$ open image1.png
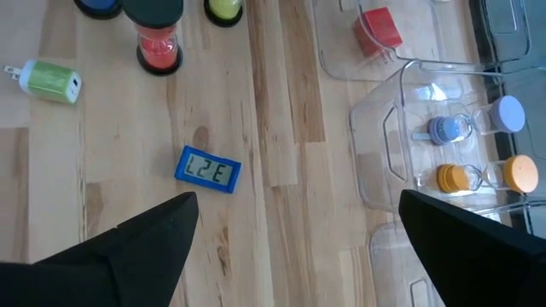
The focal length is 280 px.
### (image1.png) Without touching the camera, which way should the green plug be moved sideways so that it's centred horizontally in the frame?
right

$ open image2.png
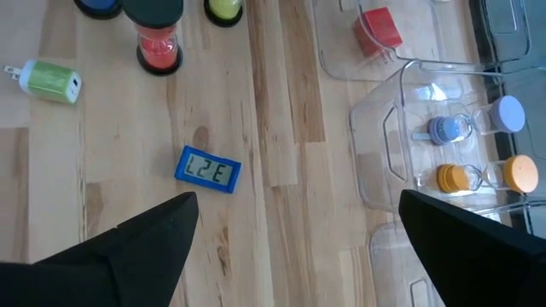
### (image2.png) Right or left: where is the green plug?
left

